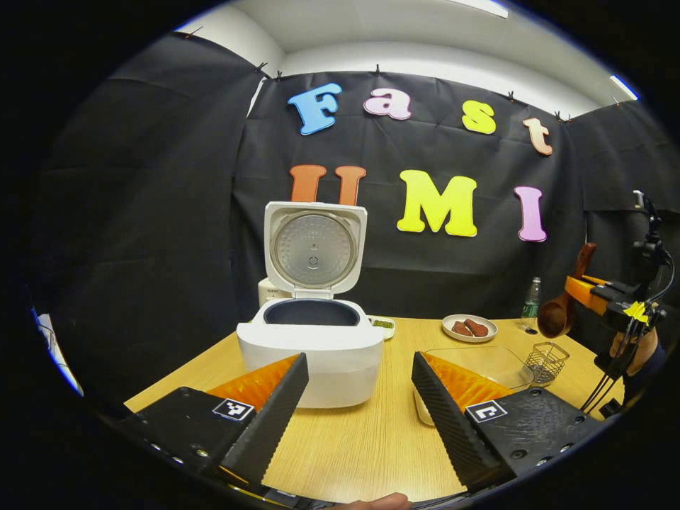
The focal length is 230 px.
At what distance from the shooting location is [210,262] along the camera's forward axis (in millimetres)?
835

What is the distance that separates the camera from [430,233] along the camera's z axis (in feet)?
2.899

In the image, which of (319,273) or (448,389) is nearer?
(448,389)

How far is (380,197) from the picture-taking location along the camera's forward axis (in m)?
0.905

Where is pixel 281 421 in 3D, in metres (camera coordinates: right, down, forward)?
(-0.034, 0.093, 0.081)

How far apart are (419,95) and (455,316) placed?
1.192 metres

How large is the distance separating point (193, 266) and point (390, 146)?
1.001 metres

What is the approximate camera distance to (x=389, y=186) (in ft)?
2.944

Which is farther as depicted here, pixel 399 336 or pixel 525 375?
pixel 399 336

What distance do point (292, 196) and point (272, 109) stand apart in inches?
22.75

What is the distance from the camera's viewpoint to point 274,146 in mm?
913

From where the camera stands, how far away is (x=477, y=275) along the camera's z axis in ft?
2.759

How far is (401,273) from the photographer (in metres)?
0.900

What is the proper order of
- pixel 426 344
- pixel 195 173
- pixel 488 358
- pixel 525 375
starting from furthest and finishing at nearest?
pixel 195 173, pixel 426 344, pixel 488 358, pixel 525 375

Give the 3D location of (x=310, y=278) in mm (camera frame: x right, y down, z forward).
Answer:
(-71, 64, 537)

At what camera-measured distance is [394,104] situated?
0.840 metres

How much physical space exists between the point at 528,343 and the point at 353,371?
2.138 ft
